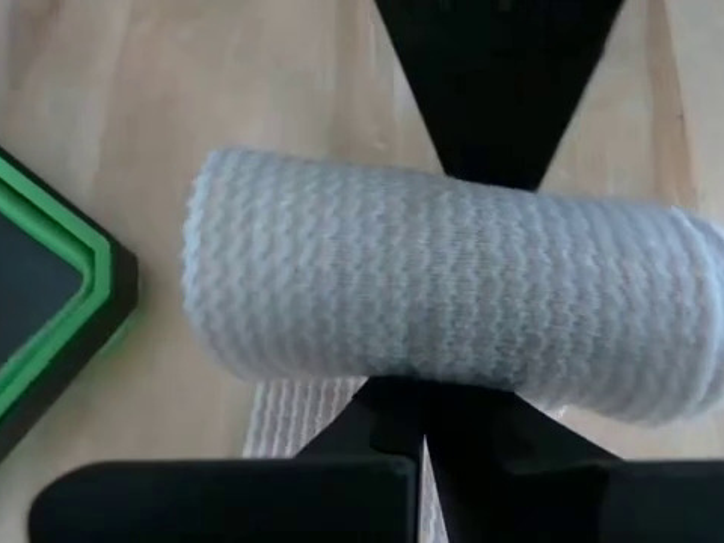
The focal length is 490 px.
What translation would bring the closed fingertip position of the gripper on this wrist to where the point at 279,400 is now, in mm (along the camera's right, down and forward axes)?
(-35, 14, 17)

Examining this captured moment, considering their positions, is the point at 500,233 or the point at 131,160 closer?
the point at 500,233

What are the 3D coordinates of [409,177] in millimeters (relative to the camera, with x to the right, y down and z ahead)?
(8, -17, 86)

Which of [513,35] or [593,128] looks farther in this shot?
[593,128]

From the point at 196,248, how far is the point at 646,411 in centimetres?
7.8

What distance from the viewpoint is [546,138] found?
75 millimetres

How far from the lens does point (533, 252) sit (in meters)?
0.077

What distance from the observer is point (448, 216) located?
80 mm

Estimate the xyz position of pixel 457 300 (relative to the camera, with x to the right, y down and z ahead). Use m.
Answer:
(0.015, 0.005, 0.076)

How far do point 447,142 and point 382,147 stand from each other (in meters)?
0.066

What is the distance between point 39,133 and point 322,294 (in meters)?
0.123

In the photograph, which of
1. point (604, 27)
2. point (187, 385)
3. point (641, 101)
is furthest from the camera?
point (641, 101)

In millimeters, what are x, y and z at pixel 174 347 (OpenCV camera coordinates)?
(-49, 20, 130)

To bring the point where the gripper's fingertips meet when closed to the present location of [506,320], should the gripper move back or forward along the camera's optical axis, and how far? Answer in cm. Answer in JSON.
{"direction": "back", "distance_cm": 3.3}

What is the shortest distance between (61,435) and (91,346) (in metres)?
0.025

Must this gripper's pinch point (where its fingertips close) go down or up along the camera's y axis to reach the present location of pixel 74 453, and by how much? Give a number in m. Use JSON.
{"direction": "down", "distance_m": 0.026}

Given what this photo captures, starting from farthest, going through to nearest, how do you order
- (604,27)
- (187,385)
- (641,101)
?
1. (641,101)
2. (187,385)
3. (604,27)

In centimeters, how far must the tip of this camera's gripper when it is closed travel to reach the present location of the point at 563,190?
6.9

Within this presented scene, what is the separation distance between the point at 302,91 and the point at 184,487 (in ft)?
0.445

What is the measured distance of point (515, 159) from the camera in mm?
80

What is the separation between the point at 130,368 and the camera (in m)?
0.128

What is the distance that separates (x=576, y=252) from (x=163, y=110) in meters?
0.128

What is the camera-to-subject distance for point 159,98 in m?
0.151

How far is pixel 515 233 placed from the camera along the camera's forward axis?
78 millimetres

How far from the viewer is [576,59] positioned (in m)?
0.065

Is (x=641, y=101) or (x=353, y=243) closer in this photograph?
(x=353, y=243)

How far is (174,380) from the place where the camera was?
12.7cm
